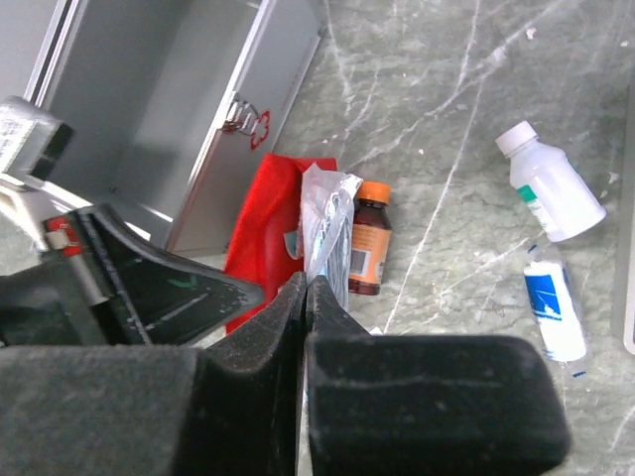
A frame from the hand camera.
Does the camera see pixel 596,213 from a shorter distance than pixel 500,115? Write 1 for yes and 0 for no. 1
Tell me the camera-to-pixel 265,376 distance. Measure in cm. 5.2
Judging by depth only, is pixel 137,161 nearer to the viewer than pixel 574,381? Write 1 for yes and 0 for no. 0
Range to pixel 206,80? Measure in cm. 40.9
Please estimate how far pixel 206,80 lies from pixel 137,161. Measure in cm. 11.6
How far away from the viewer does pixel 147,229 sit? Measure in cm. 32.7
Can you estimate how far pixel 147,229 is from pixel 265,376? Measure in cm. 31.0
